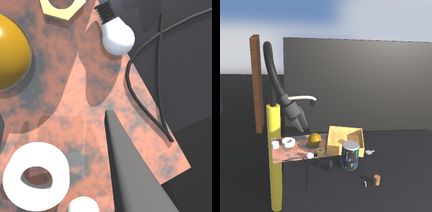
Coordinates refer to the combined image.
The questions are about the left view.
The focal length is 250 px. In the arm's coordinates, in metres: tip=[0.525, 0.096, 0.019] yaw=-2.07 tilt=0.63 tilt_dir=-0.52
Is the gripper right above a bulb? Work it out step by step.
Bulb: pixel (114, 31)
Spot straight below the gripper: (59, 82)
Error right in the picture ~ 0.051 m
Error up in the picture ~ 0.048 m
Picture right, in the arm's axes = (cos(yaw), sin(yaw)) = (cos(-2.07), sin(-2.07)) = (-0.479, -0.878)
Picture up, in the arm's axes = (-sin(yaw), cos(yaw)) = (0.878, -0.479)
Move = error right * picture right + error up * picture up = 0.051 * (-0.479, -0.878) + 0.048 * (0.878, -0.479) = (0.018, -0.068) m
New position = tip + move = (0.525, 0.096) + (0.018, -0.068) = (0.543, 0.028) m
Distance to move = sqrt(0.018**2 + (-0.068)**2) = 0.070 m
Lined up (within 0.02 m)? 0.070 >= 0.02, so no
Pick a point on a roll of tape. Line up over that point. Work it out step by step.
Roll of tape: pixel (30, 191)
Spot straight below the gripper: (59, 82)
Error right in the picture ~ -0.032 m
Error up in the picture ~ -0.109 m
Picture right, in the arm's axes = (cos(yaw), sin(yaw)) = (cos(-2.07), sin(-2.07)) = (-0.479, -0.878)
Picture up, in the arm's axes = (-sin(yaw), cos(yaw)) = (0.878, -0.479)
Move = error right * picture right + error up * picture up = -0.032 * (-0.479, -0.878) + (-0.109) * (0.878, -0.479) = (-0.080, 0.080) m
New position = tip + move = (0.525, 0.096) + (-0.080, 0.080) = (0.445, 0.176) m
Distance to move = sqrt((-0.080)**2 + 0.080**2) = 0.113 m
Already lined up (within 0.02 m)? 0.113 >= 0.02, so no
